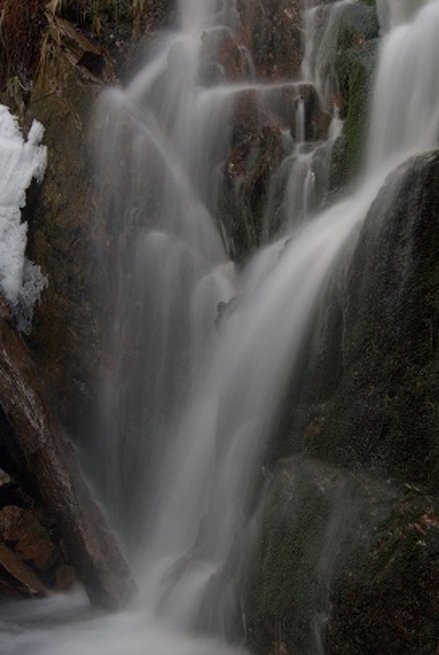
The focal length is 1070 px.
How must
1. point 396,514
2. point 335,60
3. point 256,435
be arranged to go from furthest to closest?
point 335,60 > point 256,435 > point 396,514

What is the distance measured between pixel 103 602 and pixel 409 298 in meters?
2.95

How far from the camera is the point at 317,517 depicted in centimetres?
583

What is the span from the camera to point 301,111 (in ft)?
25.8

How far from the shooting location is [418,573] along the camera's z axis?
5275 mm

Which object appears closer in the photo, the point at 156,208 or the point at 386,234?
the point at 386,234

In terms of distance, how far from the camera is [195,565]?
6.71 meters

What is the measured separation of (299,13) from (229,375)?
3.21 metres

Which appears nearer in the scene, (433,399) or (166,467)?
(433,399)

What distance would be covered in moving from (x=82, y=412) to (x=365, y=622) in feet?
10.4

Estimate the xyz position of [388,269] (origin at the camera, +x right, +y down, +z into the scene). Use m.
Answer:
(0.94, -0.32, 5.95)

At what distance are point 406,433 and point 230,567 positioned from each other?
1420mm

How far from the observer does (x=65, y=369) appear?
805cm

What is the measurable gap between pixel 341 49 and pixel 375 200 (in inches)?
84.3

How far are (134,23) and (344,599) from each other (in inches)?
208

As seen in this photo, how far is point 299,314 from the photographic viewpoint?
6547 millimetres

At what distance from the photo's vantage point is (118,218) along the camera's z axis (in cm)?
800

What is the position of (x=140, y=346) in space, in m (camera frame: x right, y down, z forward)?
(-0.57, 0.14, 7.74)

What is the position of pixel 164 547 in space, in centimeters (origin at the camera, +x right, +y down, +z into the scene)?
(-36, 146, 714)

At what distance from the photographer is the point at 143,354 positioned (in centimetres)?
771

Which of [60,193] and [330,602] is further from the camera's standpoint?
[60,193]

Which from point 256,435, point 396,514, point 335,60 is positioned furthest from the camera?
point 335,60

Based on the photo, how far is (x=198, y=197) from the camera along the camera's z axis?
7.94 meters
